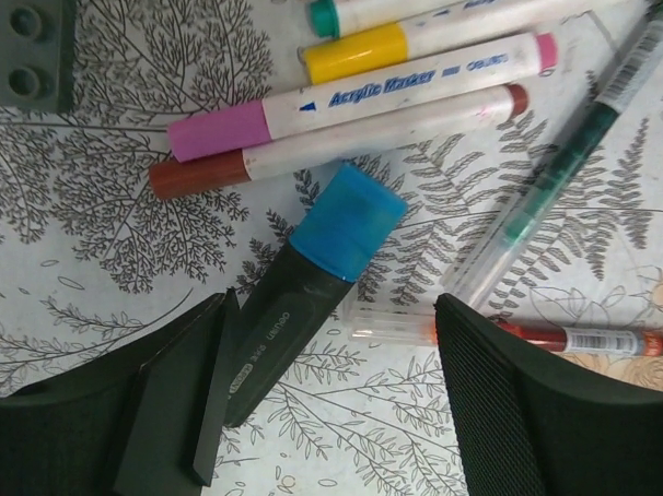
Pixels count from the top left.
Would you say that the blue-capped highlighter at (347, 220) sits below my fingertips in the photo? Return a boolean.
False.
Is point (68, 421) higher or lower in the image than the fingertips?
Lower.
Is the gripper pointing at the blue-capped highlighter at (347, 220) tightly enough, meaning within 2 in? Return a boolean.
True
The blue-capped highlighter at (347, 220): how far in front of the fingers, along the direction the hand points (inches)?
0.7 in.
